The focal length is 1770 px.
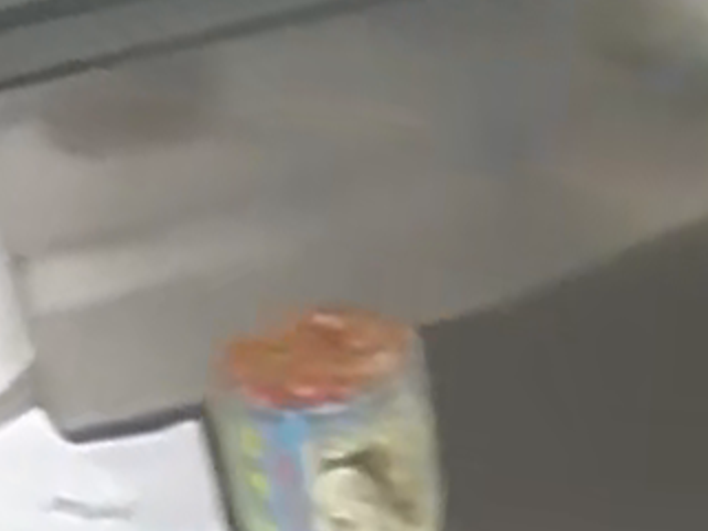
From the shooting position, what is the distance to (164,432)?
2.811 ft

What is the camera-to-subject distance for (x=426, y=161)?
1.295 metres

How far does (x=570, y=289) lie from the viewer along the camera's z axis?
93.4 centimetres

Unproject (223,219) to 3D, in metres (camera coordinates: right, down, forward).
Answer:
(-0.075, -0.027, 1.065)

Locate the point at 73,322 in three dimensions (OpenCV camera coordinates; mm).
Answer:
(-147, 31, 977)

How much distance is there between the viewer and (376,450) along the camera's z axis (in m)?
0.699

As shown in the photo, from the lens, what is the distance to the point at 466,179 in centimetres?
130.5

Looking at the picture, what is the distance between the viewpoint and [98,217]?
3.608 feet

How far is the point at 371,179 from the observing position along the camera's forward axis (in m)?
1.314

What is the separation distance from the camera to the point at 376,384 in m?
0.701

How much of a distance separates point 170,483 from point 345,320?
5.52 inches

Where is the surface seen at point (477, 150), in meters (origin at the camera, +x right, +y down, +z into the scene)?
(0.092, -0.085, 1.318)

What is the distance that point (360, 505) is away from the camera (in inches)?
28.04
